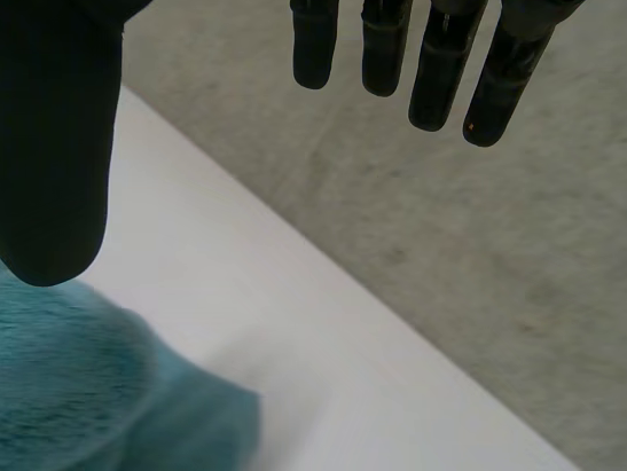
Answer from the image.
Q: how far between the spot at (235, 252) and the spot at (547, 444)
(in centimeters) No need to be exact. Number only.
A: 51
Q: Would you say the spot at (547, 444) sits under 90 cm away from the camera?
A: yes
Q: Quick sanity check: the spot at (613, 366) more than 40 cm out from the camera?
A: yes
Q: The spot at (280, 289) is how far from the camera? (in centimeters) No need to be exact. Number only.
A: 60
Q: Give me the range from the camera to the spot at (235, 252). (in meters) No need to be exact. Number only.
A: 0.61
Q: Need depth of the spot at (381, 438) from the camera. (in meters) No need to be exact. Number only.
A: 0.49
